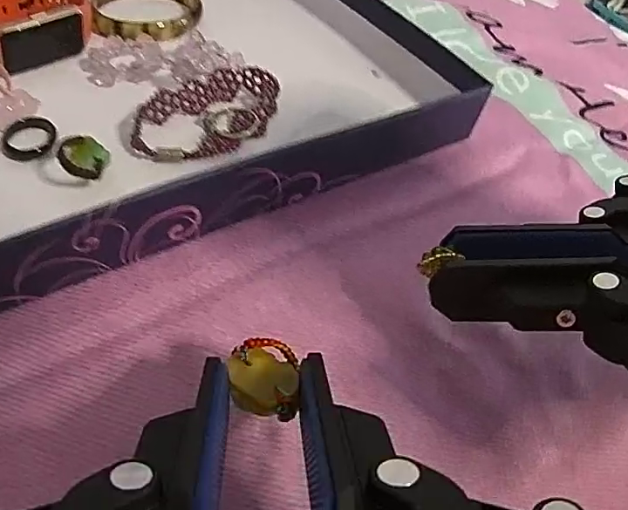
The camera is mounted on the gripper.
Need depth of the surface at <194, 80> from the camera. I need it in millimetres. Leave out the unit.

208

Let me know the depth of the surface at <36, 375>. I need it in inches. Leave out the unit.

5.1

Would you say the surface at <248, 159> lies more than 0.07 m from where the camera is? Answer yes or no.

Yes

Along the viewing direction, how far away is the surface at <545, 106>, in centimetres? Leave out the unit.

28.4

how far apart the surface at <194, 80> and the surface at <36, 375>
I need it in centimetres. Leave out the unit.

13.3

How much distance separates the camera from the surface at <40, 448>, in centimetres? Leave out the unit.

11.8

